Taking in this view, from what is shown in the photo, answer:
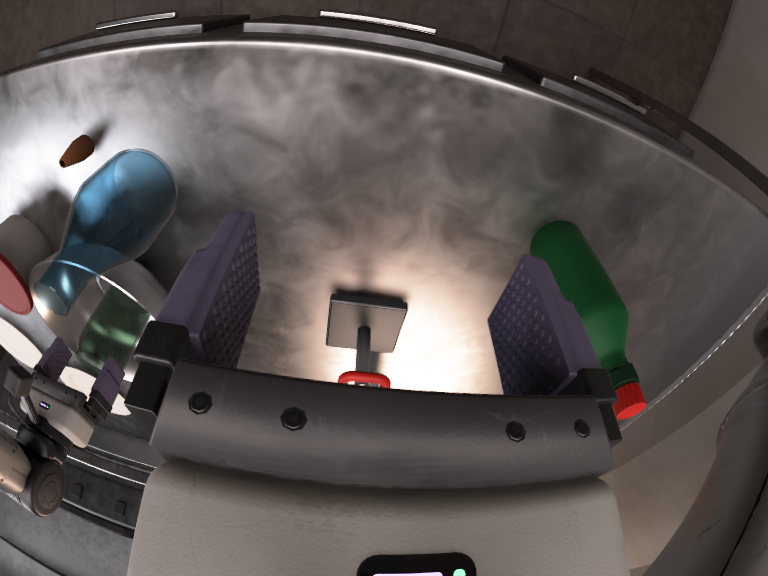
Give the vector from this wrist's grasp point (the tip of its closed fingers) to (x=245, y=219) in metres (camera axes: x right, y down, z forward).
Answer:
(-0.045, -0.016, -0.023)

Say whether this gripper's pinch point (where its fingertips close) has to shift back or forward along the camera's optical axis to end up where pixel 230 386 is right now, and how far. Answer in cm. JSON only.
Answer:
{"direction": "back", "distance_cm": 7.0}

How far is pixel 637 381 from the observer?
24.0 cm

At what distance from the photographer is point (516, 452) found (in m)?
0.062

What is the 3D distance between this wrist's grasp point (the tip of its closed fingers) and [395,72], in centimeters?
22.2

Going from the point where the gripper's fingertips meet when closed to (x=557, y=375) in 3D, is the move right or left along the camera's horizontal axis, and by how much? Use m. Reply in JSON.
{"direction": "right", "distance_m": 0.049}

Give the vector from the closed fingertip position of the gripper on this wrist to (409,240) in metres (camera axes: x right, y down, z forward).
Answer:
(0.027, -0.047, 0.261)

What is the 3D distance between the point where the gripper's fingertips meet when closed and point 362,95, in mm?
220

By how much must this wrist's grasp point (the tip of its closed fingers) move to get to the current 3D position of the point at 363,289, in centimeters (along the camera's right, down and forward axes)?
(-2.6, 0.8, 31.5)

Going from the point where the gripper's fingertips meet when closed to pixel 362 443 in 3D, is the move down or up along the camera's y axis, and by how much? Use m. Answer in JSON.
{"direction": "down", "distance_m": 0.033}

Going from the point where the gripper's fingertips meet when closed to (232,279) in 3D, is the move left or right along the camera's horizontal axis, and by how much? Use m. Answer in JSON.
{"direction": "left", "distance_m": 0.044}

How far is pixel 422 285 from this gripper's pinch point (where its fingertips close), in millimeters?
313

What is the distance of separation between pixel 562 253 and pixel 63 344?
2.042 ft

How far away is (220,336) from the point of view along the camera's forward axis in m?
0.092

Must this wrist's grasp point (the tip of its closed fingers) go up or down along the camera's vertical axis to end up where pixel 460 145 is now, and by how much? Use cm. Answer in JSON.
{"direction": "up", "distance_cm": 12.8}

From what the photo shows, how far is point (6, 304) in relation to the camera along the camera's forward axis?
1.143 feet

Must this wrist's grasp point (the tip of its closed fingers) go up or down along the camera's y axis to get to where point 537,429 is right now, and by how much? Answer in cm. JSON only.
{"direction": "down", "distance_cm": 3.5}

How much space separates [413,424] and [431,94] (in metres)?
0.292

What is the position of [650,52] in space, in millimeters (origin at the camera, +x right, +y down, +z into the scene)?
(978, -864, 854)

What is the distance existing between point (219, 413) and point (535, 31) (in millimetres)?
1301
